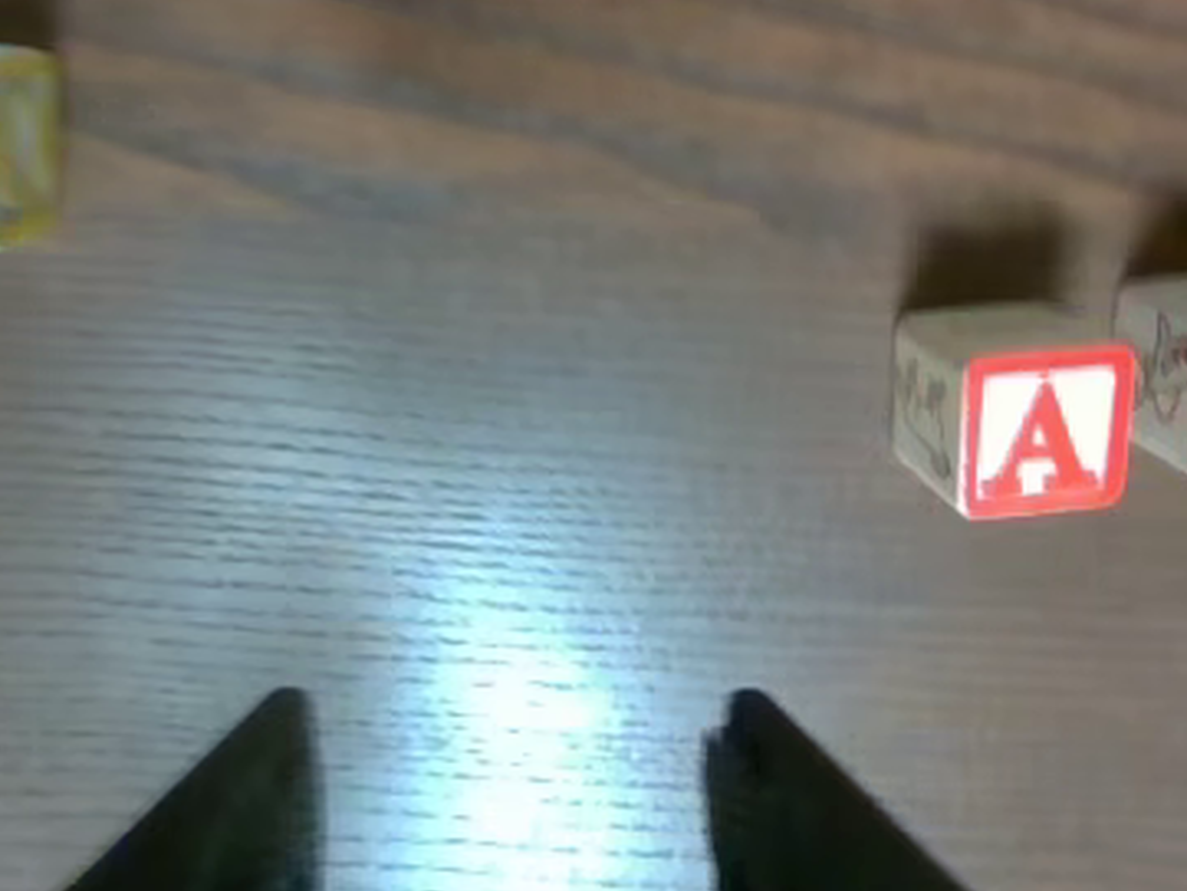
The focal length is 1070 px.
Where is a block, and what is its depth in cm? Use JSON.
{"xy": [1011, 389], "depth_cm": 17.8}
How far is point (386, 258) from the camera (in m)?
0.196
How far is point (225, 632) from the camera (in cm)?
21.6
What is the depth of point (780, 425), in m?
0.210
